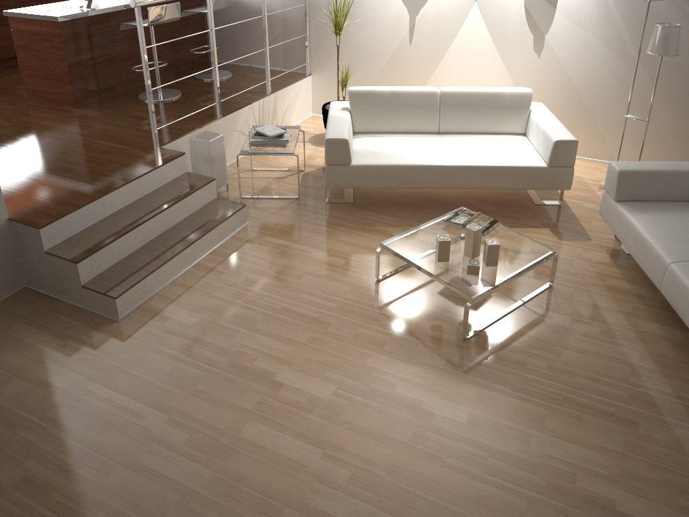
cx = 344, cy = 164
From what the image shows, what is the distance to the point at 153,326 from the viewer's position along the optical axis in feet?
10.3

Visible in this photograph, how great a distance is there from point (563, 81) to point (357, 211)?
7.30 ft

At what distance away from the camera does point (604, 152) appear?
5160mm

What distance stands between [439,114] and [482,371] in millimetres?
2304

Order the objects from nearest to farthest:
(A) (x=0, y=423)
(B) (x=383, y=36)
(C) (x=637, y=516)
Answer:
1. (C) (x=637, y=516)
2. (A) (x=0, y=423)
3. (B) (x=383, y=36)

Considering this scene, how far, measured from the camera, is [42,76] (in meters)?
5.18

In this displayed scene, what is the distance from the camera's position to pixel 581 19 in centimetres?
486

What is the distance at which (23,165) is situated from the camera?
400cm

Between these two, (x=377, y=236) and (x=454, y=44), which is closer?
(x=377, y=236)

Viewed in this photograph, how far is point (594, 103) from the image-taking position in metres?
5.05

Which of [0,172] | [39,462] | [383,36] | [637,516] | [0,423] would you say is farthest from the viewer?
[383,36]

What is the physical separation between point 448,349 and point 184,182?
2.15 m

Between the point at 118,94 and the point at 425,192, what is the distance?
119 inches

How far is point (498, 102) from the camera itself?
4.65 m

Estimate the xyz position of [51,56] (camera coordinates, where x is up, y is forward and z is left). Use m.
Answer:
(0.92, 5.04, 2.50)

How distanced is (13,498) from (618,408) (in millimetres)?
2516

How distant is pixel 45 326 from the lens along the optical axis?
3155mm

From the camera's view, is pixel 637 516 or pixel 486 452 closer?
pixel 637 516

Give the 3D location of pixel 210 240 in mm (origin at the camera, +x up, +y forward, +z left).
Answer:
(-496, 3820, 870)

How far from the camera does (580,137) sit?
5207 millimetres

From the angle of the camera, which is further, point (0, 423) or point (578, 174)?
point (578, 174)

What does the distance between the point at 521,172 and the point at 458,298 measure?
1.23 meters

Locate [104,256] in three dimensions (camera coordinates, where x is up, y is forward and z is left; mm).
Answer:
(-527, 3354, 1366)
